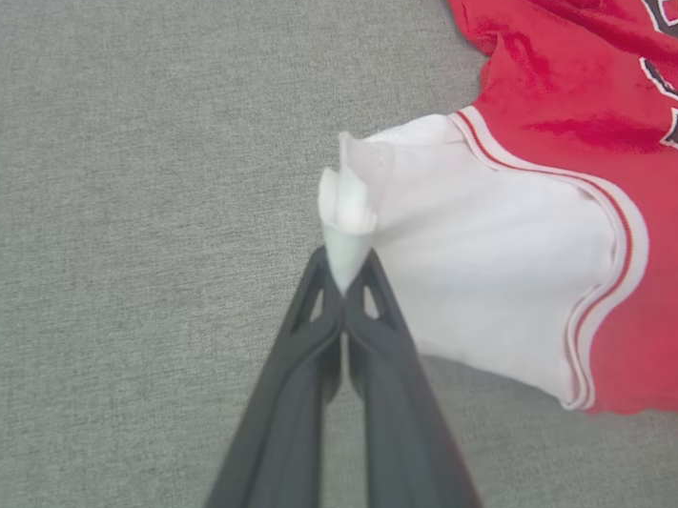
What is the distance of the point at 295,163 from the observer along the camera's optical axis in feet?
0.738

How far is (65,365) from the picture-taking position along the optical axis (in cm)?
20.1

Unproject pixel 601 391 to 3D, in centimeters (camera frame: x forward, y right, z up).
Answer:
(18.5, 10.6, -5.6)

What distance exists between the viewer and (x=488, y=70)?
232mm

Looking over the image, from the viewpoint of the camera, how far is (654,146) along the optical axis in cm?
22.1

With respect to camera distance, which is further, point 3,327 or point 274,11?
point 274,11

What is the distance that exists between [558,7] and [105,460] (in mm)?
305

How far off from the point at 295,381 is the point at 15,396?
7.21 inches

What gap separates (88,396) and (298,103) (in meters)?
0.162

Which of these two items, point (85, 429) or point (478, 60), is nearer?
point (85, 429)

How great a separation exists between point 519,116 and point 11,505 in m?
0.275

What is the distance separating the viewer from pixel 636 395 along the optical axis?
0.609 feet

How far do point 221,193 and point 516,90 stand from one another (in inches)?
6.12

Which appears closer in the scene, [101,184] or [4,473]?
[4,473]

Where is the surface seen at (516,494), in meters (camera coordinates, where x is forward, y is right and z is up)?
(0.187, 0.071, -0.096)

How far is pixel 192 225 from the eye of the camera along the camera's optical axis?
0.710 feet

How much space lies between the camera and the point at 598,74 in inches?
8.99

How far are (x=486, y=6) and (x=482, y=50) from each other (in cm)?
2.3

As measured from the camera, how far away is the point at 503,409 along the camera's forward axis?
0.193 meters

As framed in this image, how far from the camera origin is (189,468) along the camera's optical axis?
190 mm

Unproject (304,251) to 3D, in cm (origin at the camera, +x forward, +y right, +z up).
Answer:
(21.1, -1.5, 0.1)
